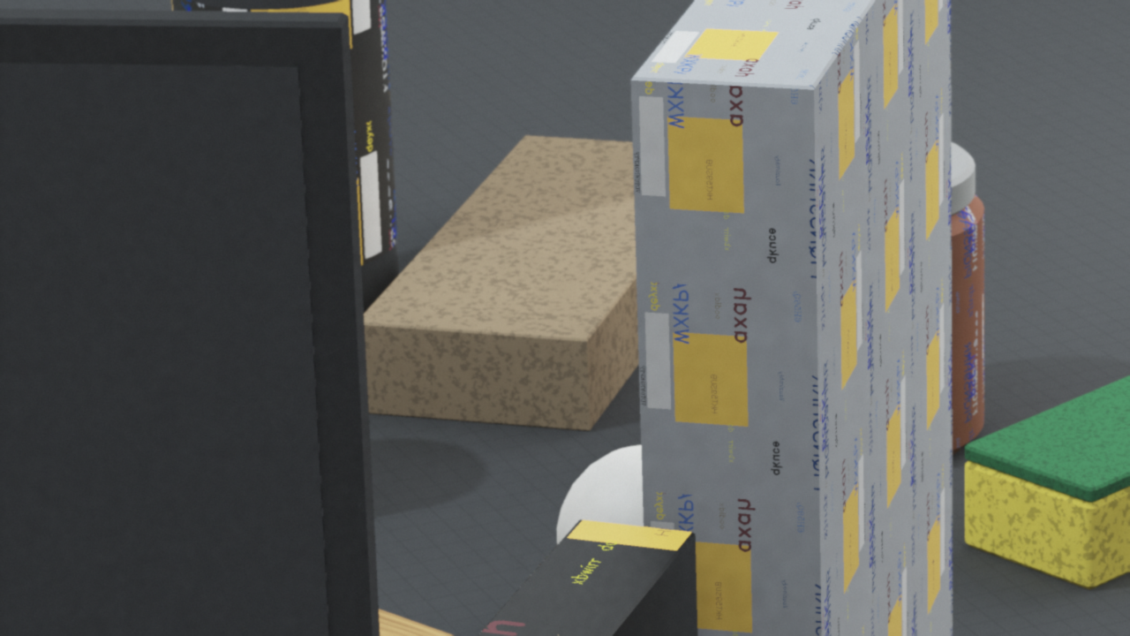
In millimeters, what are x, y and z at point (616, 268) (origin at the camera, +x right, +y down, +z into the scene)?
(21, -21, 1927)

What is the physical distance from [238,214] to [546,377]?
3.057ft

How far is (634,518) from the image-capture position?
1.650 m

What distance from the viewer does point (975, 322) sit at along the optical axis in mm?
1816

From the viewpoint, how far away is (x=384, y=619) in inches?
62.55

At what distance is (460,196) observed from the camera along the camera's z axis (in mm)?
2136

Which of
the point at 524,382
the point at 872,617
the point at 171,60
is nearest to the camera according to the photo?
the point at 171,60

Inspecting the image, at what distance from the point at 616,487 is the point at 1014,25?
75.4 centimetres

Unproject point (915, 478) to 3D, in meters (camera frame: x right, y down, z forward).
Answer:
(0.114, 0.052, 1.520)

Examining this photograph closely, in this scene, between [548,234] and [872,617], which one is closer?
[872,617]

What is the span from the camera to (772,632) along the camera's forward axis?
1.391 meters

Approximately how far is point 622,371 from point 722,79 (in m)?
0.579

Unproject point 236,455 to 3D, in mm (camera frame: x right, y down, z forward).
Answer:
(-67, 28, 952)

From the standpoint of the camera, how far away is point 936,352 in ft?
5.062

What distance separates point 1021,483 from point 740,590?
1.144ft

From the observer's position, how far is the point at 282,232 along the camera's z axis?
36.76 inches

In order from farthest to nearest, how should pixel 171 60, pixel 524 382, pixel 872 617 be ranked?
1. pixel 524 382
2. pixel 872 617
3. pixel 171 60

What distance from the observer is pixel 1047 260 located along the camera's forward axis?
2.033 meters

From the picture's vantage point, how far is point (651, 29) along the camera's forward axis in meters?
2.365

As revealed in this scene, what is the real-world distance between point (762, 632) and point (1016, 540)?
352 millimetres

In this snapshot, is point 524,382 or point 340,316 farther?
point 524,382
